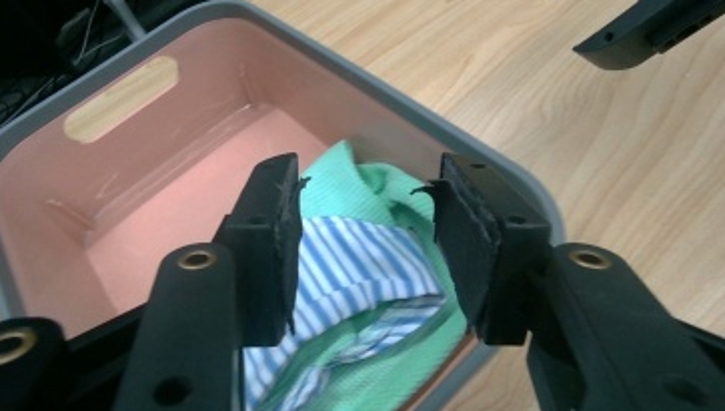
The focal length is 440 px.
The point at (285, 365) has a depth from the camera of 20 cm.
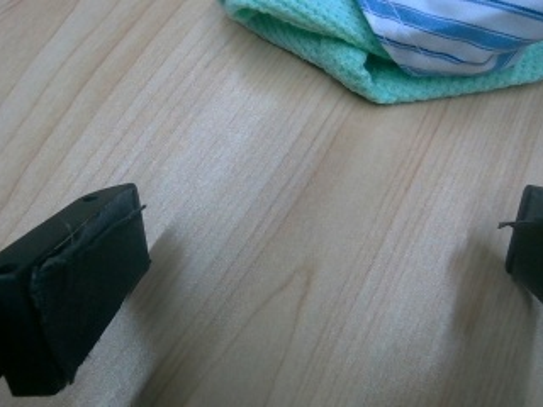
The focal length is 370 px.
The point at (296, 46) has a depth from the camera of 12 cm.
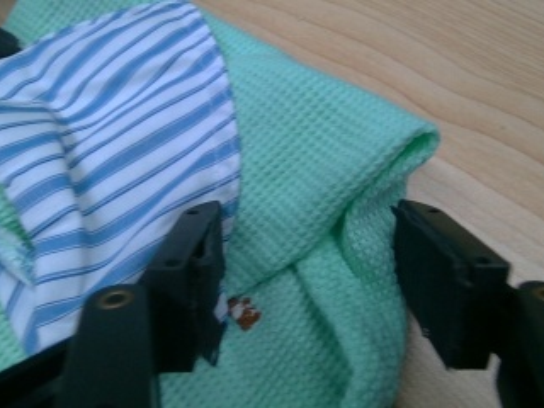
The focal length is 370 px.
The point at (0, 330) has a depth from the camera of 10 cm.
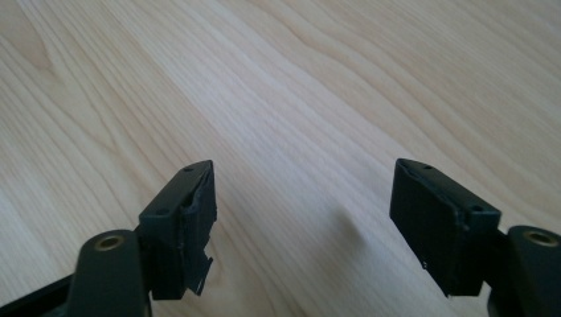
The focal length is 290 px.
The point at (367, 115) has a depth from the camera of 14 cm.
